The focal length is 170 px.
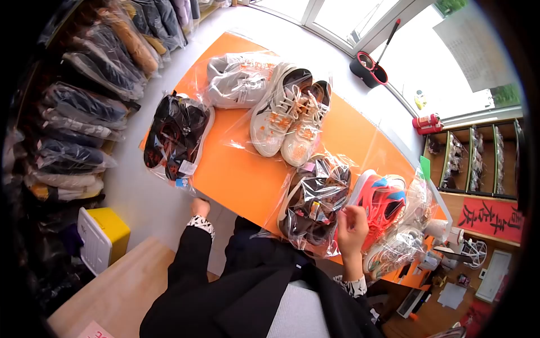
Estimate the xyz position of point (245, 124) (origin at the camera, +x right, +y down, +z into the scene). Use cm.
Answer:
(-7.8, -13.8, 52.7)

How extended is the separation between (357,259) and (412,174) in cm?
67.8

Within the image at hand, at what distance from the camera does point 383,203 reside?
0.47 metres

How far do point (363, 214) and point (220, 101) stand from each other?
0.49 metres

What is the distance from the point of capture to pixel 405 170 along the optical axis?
684 mm

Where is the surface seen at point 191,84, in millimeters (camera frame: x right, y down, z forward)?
(-268, -294, 498)

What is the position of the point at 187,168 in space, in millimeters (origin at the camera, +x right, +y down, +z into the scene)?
(-261, -1, 501)

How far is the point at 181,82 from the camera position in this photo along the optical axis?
54.0 cm

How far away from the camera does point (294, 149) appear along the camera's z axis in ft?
1.67

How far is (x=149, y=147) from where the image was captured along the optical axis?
47.1 cm

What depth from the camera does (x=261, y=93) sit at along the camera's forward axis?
498 millimetres

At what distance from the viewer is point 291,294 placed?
0.24 m

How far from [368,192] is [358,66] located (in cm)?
161.8

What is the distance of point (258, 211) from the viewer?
0.70 metres

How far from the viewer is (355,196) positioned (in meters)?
0.53
